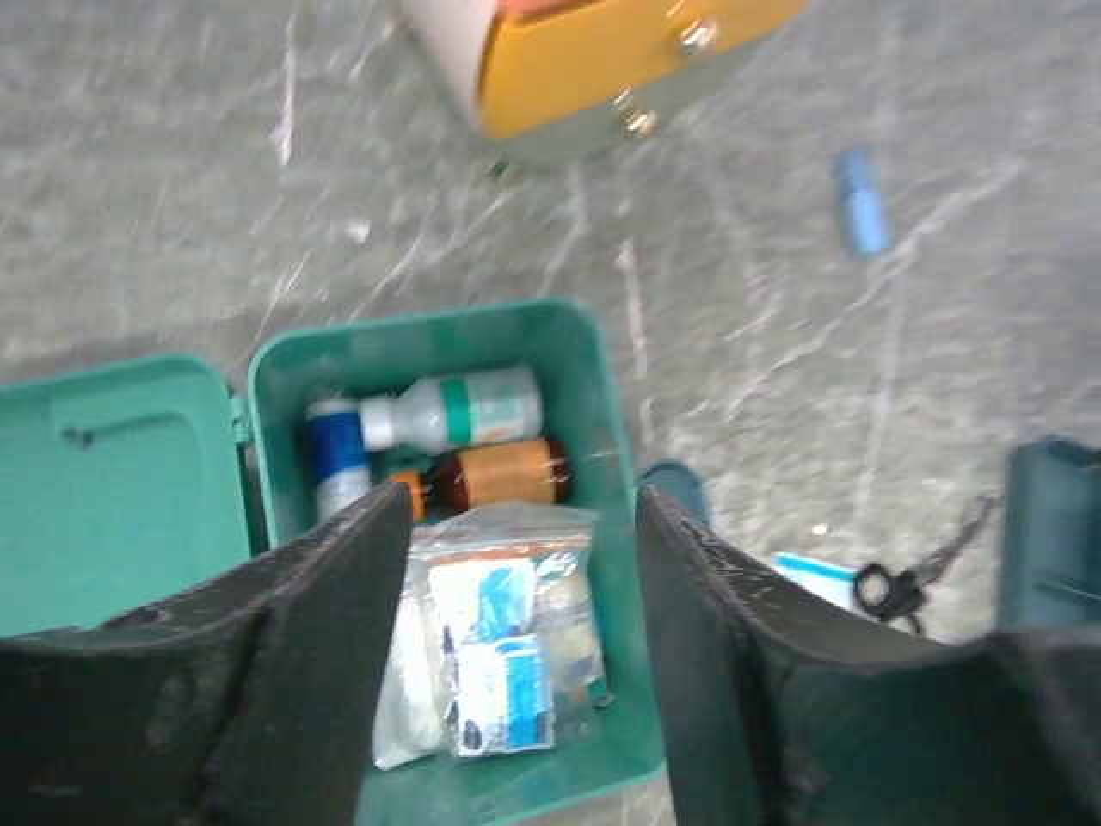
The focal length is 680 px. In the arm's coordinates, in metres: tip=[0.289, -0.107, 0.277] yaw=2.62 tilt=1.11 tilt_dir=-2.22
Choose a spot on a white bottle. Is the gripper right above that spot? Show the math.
White bottle: at (444, 413)
Spot straight below the gripper: (468, 538)
Error right in the picture ≈ -0.011 m
Error up in the picture ≈ 0.070 m
Picture right, in the arm's axes = (cos(yaw), sin(yaw)) = (cos(2.62), sin(2.62)) = (-0.867, 0.498)
Picture up, in the arm's axes = (-sin(yaw), cos(yaw)) = (-0.498, -0.867)
Move = error right × picture right + error up × picture up = -0.011 × (-0.867, 0.498) + 0.070 × (-0.498, -0.867) = (-0.025, -0.066) m
New position = tip + move = (0.289, -0.107) + (-0.025, -0.066) = (0.264, -0.173) m
Distance to move = √((-0.025)² + (-0.066)²) = 0.071 m
Lined up (within 0.02 m)? 0.071 ≥ 0.02, so no
